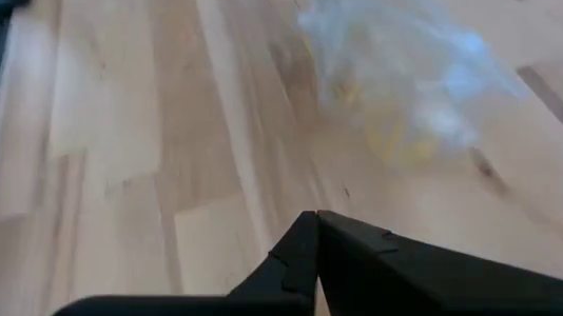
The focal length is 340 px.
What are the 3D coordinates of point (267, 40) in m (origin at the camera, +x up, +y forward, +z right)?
(0.089, 0.259, -0.011)

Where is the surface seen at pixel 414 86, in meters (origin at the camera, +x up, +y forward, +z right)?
(0.044, 0.213, 0.083)

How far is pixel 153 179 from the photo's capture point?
0.709 feet

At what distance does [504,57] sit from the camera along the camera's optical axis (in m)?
0.211

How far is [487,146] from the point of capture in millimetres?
185

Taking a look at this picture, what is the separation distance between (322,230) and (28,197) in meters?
0.229

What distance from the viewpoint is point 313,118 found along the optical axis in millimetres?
216

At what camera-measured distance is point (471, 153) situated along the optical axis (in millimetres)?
185

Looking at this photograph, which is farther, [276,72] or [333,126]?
[276,72]

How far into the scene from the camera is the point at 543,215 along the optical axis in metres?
0.162

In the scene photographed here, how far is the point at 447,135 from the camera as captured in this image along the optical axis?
19.3 centimetres

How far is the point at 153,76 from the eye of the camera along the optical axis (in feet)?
0.865

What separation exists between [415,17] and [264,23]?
11.2cm

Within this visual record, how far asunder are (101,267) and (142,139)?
86 millimetres

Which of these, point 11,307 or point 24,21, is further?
point 24,21

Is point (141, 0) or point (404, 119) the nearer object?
point (404, 119)

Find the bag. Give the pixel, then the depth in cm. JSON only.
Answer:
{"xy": [396, 90], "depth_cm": 21.4}

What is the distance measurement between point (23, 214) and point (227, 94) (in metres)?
0.156
